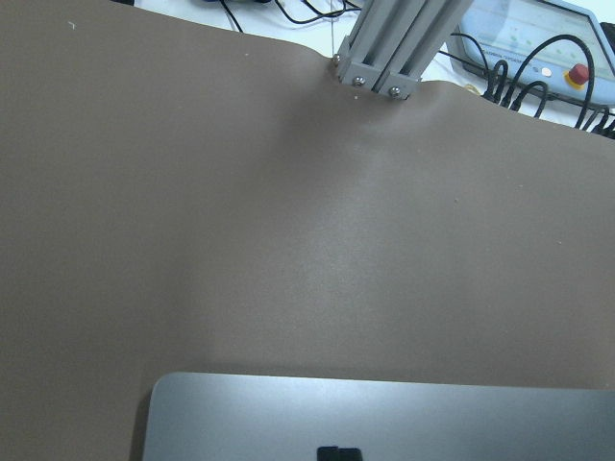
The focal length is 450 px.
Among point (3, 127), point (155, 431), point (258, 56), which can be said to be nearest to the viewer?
point (155, 431)

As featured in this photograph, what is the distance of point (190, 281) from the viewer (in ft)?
0.84

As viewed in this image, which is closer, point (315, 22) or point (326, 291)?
point (326, 291)

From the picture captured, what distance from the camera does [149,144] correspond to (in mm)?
290

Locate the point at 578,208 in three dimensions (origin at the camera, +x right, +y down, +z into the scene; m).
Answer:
(0.244, -0.022, 0.402)

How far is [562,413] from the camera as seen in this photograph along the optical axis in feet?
0.94

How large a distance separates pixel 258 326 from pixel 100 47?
0.736ft

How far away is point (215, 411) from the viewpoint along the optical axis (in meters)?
0.22

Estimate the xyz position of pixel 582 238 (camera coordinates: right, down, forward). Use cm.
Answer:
(23.7, 0.5, 38.4)

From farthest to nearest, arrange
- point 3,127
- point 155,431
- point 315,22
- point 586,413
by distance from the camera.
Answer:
point 315,22 → point 586,413 → point 3,127 → point 155,431

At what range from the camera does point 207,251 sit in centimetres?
26.9

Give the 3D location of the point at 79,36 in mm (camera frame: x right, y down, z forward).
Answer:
(-160, -138, 311)

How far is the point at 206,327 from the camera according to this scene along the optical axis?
0.25 meters

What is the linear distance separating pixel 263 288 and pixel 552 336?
21.5 centimetres

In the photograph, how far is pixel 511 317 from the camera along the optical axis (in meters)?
0.32

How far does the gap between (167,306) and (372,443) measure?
0.13 m

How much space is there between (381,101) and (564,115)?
400mm

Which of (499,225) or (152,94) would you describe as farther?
(499,225)

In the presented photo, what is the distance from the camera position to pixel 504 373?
0.30 meters

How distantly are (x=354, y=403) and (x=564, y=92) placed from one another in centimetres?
58.7

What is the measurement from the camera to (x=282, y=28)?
547 mm

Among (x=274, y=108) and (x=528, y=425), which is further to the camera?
(x=274, y=108)

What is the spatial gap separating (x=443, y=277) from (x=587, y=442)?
13.6 centimetres
